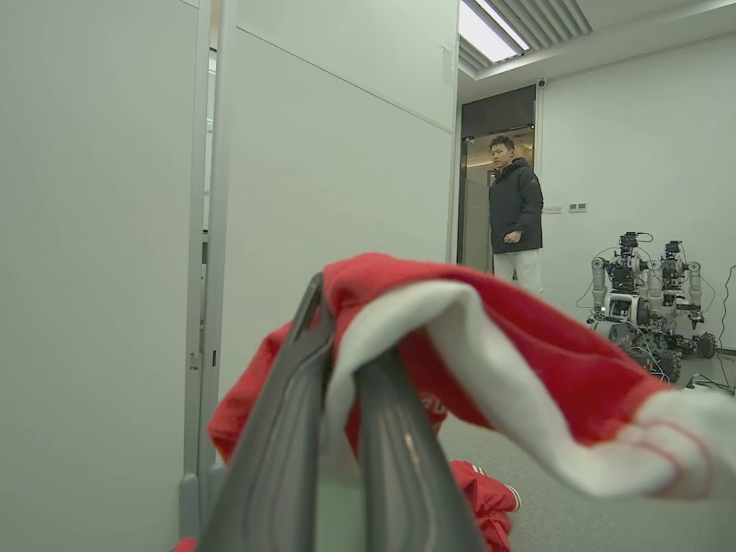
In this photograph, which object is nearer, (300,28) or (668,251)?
(300,28)

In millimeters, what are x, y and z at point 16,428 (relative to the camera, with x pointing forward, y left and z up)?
(537, 564, -248)

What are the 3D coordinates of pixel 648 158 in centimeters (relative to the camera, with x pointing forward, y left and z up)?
(341.1, -242.1, 102.2)

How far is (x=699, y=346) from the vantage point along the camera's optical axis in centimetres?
315.1

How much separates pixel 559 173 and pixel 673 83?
1093 millimetres

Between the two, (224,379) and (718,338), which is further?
(718,338)

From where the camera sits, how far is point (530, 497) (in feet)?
1.915

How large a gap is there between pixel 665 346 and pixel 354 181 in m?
3.106

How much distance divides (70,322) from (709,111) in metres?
4.358

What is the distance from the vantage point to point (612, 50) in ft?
10.798

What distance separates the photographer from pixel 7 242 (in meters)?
0.509

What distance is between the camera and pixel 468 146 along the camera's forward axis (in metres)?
4.496

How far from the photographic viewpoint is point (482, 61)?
3.746 meters

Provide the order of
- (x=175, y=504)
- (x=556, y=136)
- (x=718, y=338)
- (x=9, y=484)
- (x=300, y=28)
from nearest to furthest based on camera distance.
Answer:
(x=9, y=484) < (x=175, y=504) < (x=300, y=28) < (x=718, y=338) < (x=556, y=136)

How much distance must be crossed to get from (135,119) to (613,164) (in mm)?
4009

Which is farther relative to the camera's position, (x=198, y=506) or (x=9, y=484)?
(x=198, y=506)

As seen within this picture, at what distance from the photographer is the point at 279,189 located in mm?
898

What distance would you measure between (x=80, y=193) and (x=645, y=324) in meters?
3.154

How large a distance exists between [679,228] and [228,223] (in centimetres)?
386.0

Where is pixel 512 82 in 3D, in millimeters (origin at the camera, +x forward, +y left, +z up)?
(3878, -1461, 1961)

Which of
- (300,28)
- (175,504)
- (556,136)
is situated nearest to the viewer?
(175,504)

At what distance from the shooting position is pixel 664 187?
3361mm

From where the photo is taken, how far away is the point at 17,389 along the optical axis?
535mm
